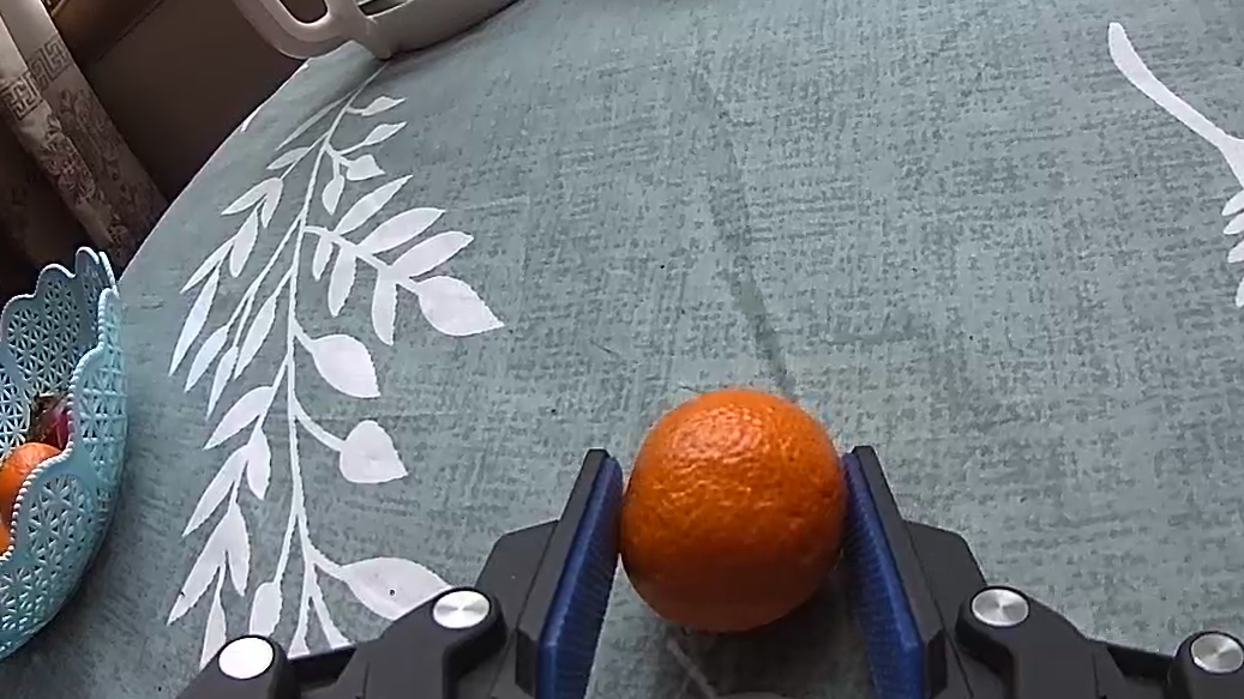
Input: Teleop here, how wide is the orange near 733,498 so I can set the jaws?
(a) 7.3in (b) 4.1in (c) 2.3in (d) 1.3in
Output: d
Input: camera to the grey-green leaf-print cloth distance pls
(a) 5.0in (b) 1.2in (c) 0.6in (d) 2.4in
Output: a
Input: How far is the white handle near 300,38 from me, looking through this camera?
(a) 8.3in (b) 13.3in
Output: b
